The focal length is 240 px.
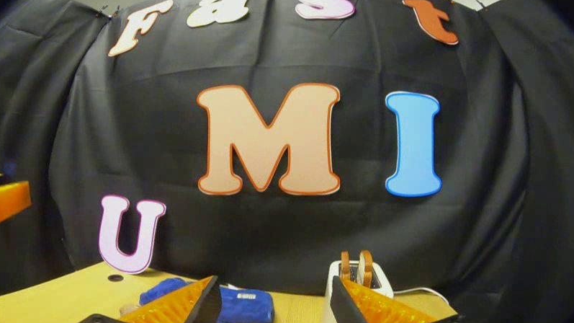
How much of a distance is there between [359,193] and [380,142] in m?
0.162

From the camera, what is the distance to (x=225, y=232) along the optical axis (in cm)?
61.6

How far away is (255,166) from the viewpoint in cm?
59.0

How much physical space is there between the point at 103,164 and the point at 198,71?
452 millimetres

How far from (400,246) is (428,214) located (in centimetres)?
12.4

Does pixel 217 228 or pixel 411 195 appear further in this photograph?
pixel 217 228

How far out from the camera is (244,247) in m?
0.610

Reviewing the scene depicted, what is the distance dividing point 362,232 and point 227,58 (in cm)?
69.3

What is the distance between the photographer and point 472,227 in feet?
1.559

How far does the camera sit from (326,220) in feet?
1.911

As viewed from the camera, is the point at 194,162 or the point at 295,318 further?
the point at 194,162

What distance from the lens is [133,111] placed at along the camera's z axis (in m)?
0.602

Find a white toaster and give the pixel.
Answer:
[328,319]

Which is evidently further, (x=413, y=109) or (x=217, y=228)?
(x=217, y=228)

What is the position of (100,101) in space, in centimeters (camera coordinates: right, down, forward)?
(-61.1, -24.6, 55.3)

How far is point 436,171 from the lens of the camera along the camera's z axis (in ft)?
1.740

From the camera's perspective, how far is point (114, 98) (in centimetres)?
57.5

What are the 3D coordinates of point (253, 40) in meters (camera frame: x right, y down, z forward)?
(-0.103, -0.433, 0.630)
